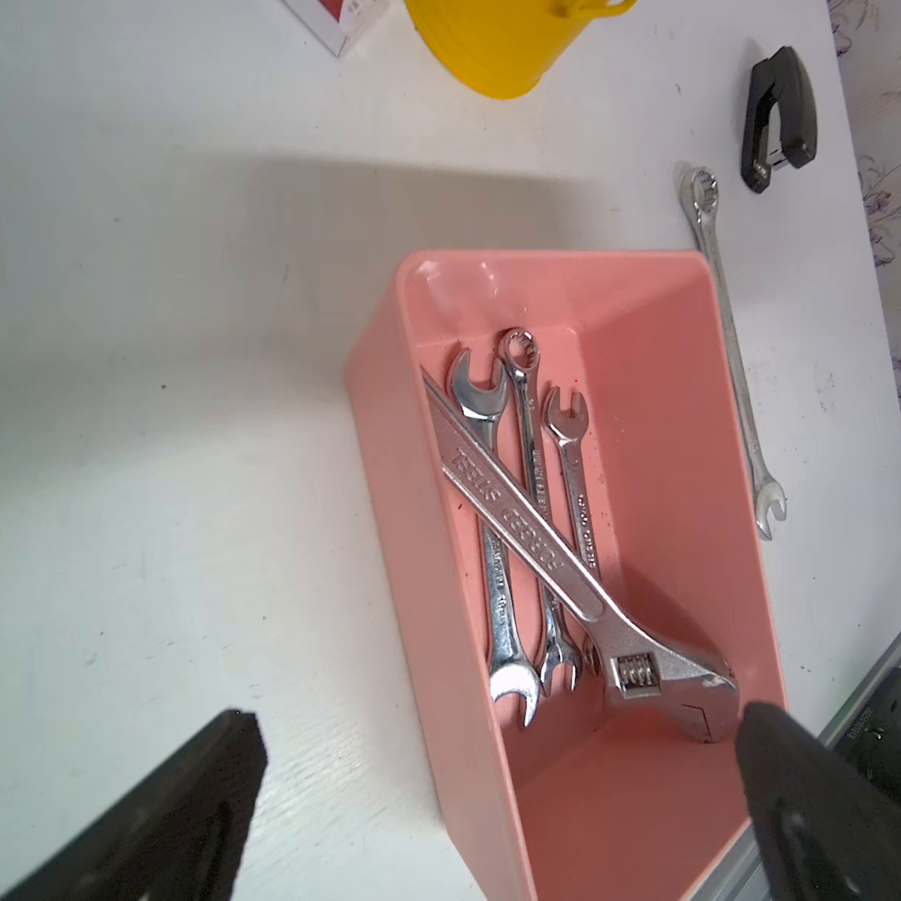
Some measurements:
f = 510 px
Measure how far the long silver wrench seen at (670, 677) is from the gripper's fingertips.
18.5 centimetres.
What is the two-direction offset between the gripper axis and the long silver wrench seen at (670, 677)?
Right: 8.2 centimetres and down: 12.2 centimetres.
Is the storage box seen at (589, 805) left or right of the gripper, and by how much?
Right: 3.9 centimetres.
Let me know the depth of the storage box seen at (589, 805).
23.7 centimetres.
